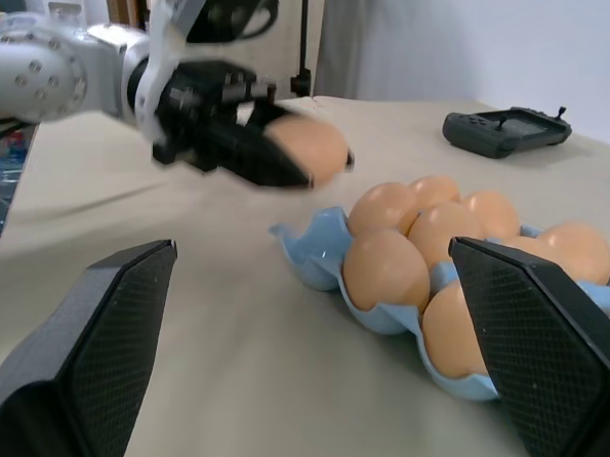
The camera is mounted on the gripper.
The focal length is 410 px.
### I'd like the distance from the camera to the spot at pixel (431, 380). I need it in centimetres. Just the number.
18.9

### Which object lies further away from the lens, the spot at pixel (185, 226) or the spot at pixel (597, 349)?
spot at pixel (185, 226)

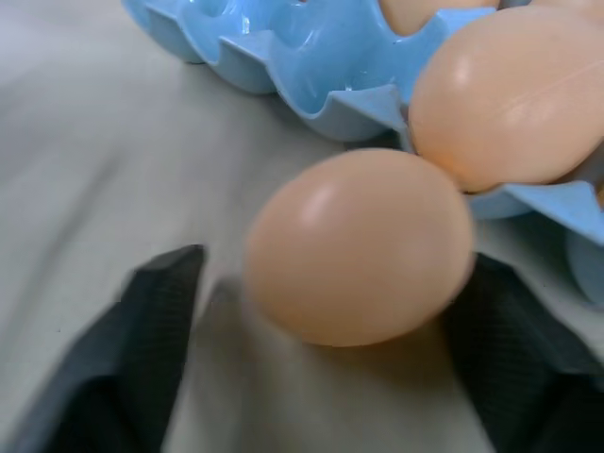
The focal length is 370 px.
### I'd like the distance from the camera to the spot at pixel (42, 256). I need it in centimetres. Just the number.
11.3

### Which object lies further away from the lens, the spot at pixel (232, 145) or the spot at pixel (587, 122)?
spot at pixel (232, 145)

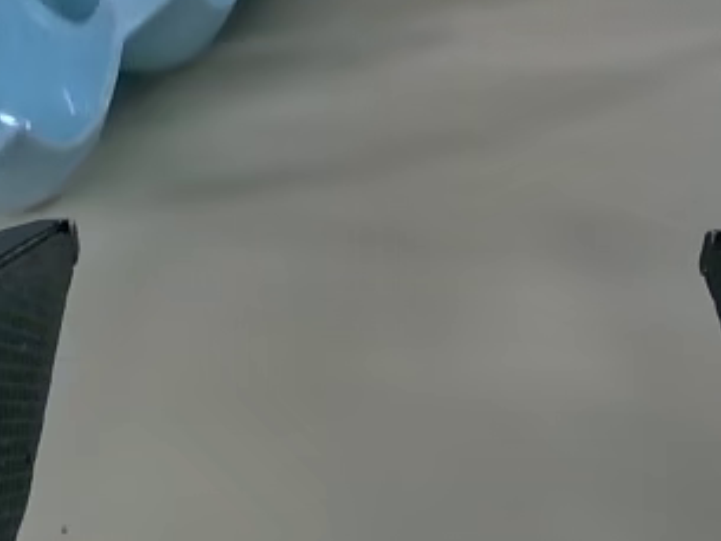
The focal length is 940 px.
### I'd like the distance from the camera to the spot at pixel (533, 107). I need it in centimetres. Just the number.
20.4

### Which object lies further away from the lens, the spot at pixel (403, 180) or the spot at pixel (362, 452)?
spot at pixel (403, 180)

